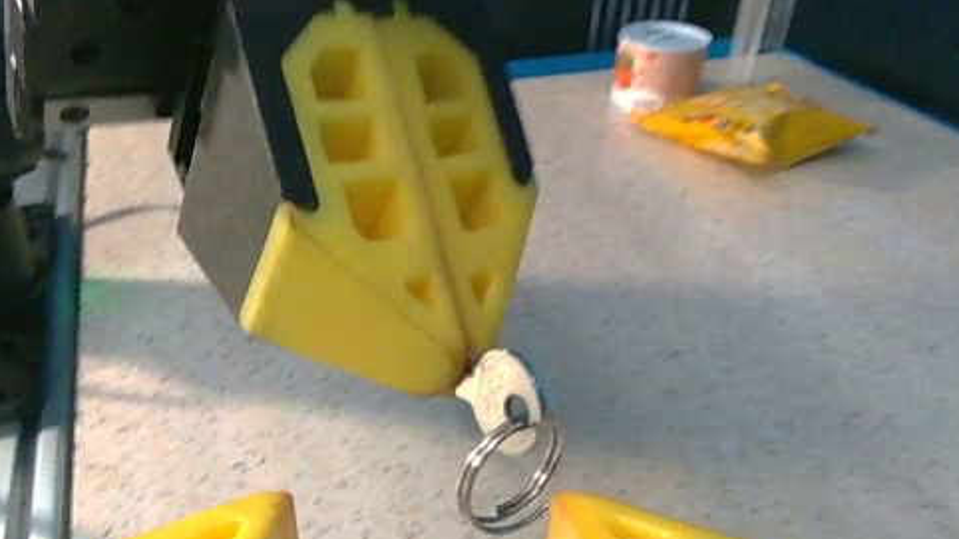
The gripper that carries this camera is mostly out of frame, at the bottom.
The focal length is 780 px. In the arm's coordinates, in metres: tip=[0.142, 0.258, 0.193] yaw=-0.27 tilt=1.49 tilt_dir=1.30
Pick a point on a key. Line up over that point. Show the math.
Key: pixel (502, 390)
Where the gripper would land: below the picture
Offset right in the picture ≈ 0.013 m
Offset up in the picture ≈ 0.029 m
Picture right, in the arm's axes = (cos(yaw), sin(yaw)) = (cos(-0.27), sin(-0.27)) = (0.964, -0.267)
Picture up, in the arm's axes = (-sin(yaw), cos(yaw)) = (0.267, 0.964)
Move = offset right · picture right + offset up · picture up = 0.013 · (0.964, -0.267) + 0.029 · (0.267, 0.964) = (0.020, 0.024) m
Target = tip + move = (0.142, 0.258) + (0.020, 0.024) = (0.162, 0.282) m
Distance to move = √(0.020² + 0.024²) = 0.031 m
Lined up to begin with (within 0.02 m)? 0.031 ≥ 0.02, so no
